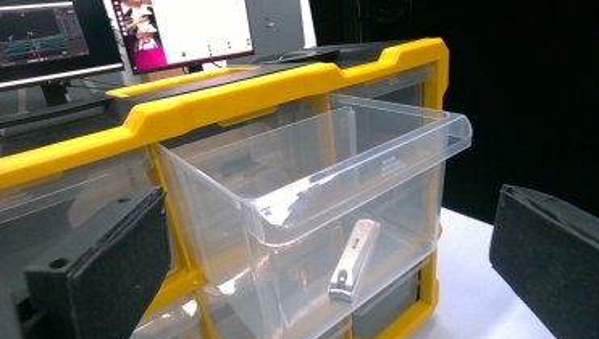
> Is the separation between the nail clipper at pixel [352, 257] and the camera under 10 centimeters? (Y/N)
N
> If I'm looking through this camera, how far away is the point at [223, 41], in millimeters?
1718 millimeters
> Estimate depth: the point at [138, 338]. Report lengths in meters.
0.192 meters
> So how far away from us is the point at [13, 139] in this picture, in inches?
6.7 inches
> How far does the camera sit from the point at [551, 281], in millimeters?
78 millimeters
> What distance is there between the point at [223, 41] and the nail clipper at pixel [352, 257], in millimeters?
1736 millimeters
